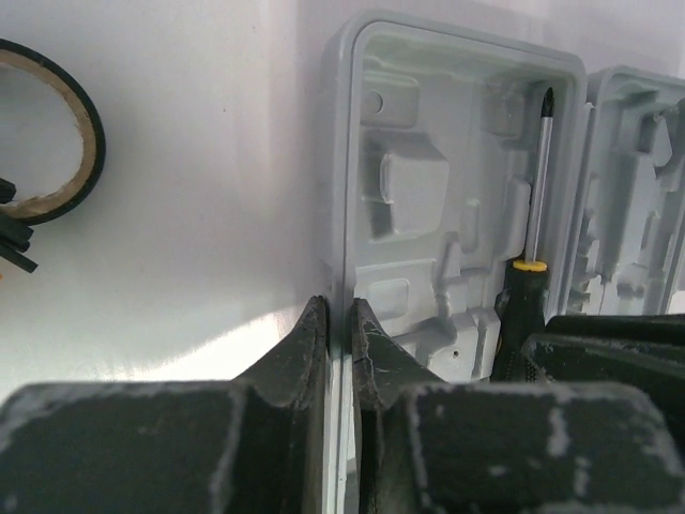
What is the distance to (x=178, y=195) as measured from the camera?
0.413 feet

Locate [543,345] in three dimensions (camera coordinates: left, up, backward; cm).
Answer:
(-8.2, -3.6, -17.2)

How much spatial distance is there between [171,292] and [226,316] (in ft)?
0.066

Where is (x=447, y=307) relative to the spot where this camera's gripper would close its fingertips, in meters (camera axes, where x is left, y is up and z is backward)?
(-0.045, -0.003, -0.027)

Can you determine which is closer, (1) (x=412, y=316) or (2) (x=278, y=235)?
(2) (x=278, y=235)

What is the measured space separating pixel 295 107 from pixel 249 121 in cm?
1.7

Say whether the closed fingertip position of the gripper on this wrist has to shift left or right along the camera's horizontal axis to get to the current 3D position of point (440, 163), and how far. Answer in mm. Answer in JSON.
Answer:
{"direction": "right", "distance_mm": 36}

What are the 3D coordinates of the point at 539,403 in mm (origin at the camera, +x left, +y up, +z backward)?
(-16, -12, -33)

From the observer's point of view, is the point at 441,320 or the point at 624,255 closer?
the point at 441,320

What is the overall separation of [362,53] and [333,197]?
4.4 centimetres

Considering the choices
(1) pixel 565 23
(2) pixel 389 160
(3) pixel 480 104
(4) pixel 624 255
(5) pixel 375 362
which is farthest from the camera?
(4) pixel 624 255

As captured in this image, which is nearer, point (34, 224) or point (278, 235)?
point (34, 224)

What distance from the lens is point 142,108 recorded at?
11.6 cm

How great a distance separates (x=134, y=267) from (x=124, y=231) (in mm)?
11

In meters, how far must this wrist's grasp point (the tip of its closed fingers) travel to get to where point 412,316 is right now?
0.039

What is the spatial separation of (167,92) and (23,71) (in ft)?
0.107

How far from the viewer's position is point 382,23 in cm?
12.5

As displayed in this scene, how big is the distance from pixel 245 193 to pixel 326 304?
4.7cm

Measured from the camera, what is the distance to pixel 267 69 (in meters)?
0.130

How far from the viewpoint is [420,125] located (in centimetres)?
15.6

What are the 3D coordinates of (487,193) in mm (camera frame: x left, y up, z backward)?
(-61, 28, -178)

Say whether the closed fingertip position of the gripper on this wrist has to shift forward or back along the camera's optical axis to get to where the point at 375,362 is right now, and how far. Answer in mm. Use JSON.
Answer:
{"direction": "back", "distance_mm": 60}

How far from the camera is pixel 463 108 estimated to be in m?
0.164

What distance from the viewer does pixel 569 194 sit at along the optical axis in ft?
0.598

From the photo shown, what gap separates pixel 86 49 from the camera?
10.6cm

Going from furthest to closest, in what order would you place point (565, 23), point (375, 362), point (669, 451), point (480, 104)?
point (565, 23) > point (480, 104) > point (375, 362) > point (669, 451)

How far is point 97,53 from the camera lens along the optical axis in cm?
10.8
